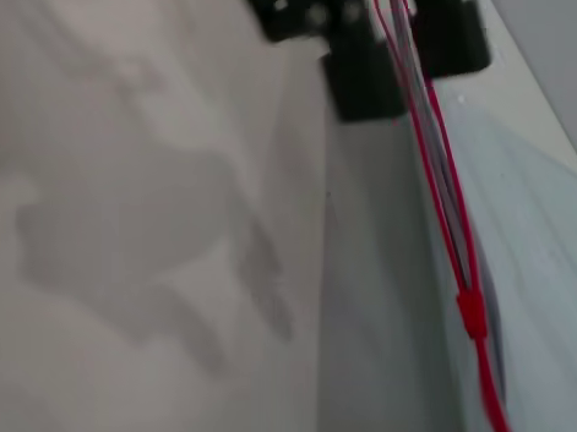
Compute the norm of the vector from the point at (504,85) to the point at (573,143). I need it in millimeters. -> Roughly 59 mm
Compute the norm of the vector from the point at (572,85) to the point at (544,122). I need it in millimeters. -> Roughly 31 mm
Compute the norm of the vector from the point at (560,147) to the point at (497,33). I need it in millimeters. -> Roughly 91 mm
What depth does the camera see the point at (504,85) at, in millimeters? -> Roughly 452 mm
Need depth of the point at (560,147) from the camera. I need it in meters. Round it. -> Roughly 0.45 m
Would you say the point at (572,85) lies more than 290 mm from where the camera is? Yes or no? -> Yes
